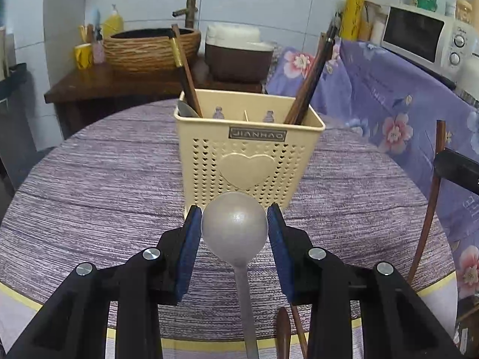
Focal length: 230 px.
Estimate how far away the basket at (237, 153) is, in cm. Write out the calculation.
Actual size ≈ 13.0 cm
Edge pixels: (179, 151), (314, 145)
Size in the image = √((314 - 179)² + (151 - 145)²) = 135 px
Depth = focal length · actual size / size in the image = 230 · 13.0 / 135 = 22.1 cm
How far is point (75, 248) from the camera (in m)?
0.22
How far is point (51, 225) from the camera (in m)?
0.23
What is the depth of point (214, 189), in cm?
24.9
